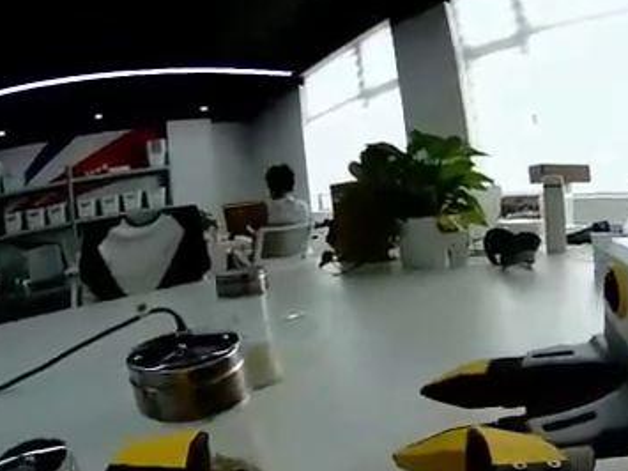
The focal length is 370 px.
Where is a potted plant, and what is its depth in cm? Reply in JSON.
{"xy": [413, 193], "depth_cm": 91.9}
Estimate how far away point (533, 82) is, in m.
2.032
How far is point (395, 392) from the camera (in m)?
0.336
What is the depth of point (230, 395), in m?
0.139
